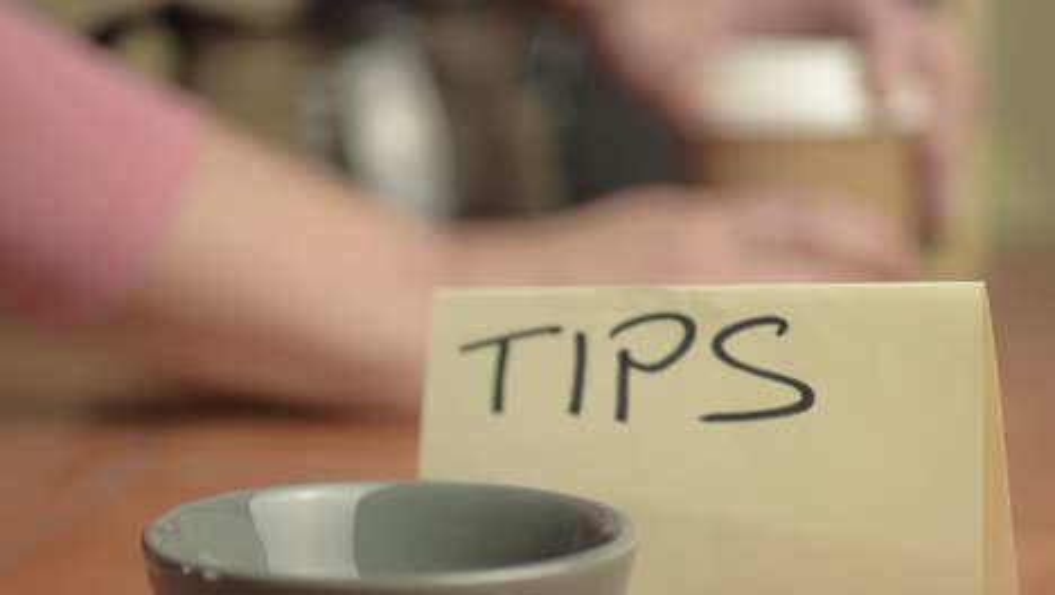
> Checking: how far is the takeaway coffee cup at column 810, row 127 from my camera right now (cm)? Leave out the unit.
113.2
